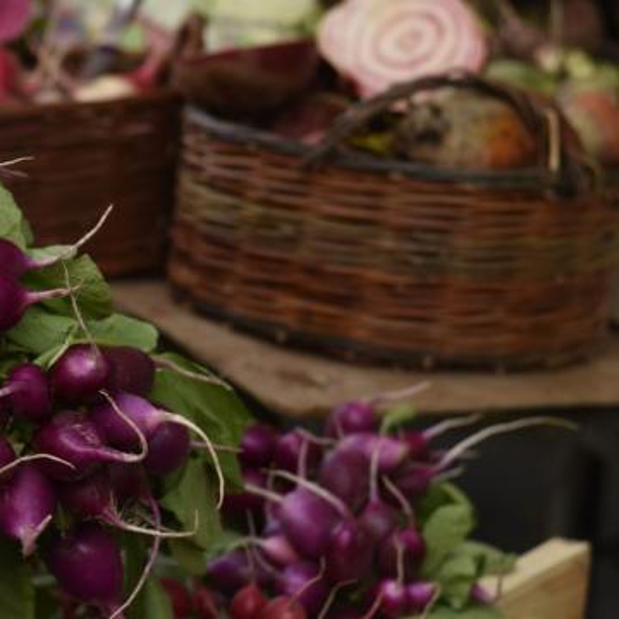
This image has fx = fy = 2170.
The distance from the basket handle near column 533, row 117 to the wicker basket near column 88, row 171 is 0.53 metres.
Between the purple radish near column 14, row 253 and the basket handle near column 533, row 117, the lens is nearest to the purple radish.
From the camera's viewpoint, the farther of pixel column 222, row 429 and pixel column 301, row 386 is pixel column 301, row 386.
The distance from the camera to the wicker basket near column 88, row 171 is 2.45 metres.
